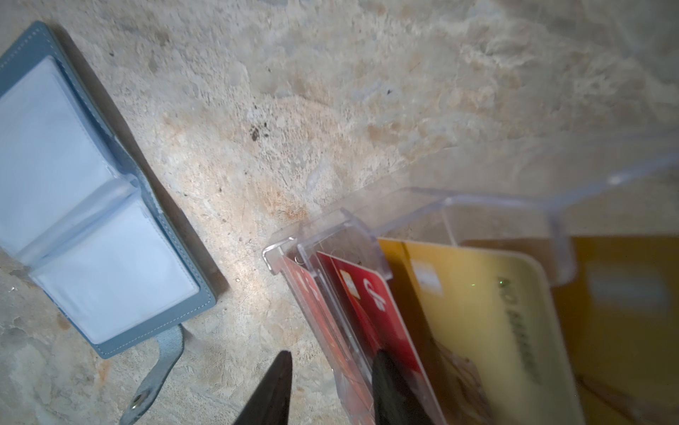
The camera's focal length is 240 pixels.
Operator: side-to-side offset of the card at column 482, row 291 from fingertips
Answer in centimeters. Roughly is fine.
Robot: right: 3 cm
